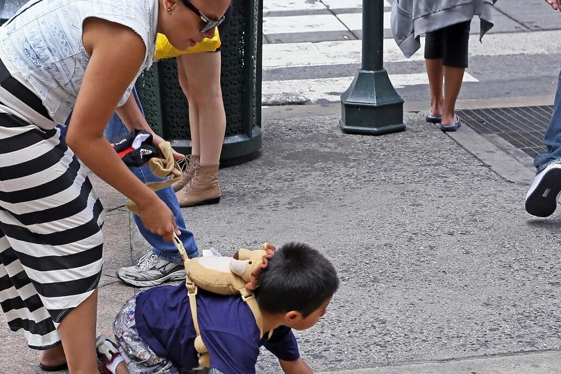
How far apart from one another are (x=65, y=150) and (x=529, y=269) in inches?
77.6

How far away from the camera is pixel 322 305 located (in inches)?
109

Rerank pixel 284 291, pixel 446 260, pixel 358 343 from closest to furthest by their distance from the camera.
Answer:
pixel 284 291 → pixel 358 343 → pixel 446 260

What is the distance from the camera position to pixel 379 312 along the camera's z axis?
3664 mm

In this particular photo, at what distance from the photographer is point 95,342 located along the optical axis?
3078mm

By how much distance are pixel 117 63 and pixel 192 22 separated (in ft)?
0.84

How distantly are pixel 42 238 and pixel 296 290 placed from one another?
0.74 meters

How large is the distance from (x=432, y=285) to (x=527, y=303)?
37 cm

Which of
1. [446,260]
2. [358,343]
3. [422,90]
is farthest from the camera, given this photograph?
[422,90]

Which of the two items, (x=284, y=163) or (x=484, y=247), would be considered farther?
(x=284, y=163)

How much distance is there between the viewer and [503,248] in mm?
4212

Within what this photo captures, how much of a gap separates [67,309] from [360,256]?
5.14 ft

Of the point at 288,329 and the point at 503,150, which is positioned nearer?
the point at 288,329

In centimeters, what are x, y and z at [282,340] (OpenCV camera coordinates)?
(1, 43, 291)

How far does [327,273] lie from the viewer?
2.75 meters

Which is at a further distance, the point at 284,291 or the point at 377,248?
the point at 377,248

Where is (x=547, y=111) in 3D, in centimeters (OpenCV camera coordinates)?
(166, -47, 636)

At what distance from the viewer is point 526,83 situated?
763 centimetres

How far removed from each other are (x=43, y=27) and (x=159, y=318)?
884 mm

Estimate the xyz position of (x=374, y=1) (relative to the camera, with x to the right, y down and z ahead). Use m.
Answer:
(0.54, -1.06, 5.88)

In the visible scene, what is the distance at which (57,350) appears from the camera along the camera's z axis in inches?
129

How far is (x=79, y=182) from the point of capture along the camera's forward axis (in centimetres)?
290

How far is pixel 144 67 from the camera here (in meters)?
2.77
